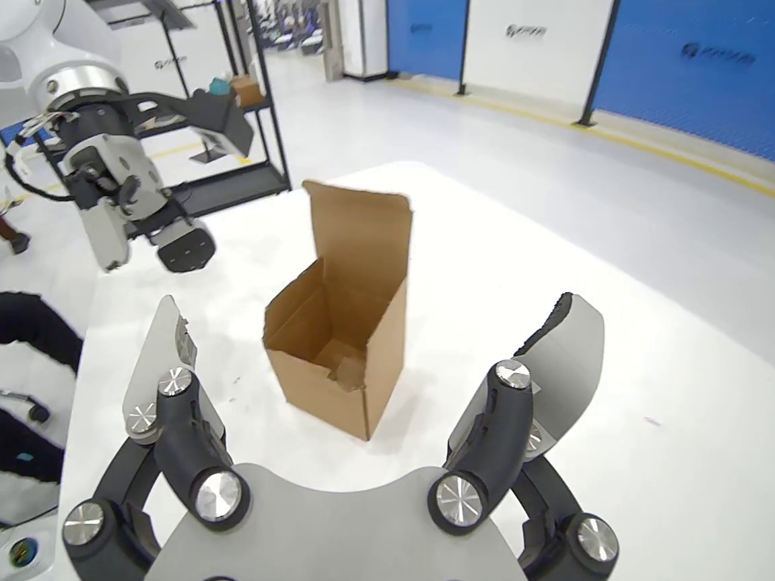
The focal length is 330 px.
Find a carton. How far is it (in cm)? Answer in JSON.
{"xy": [339, 350], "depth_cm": 32.2}
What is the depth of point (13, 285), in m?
1.677
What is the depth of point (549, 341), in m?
0.081
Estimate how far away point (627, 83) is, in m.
1.911
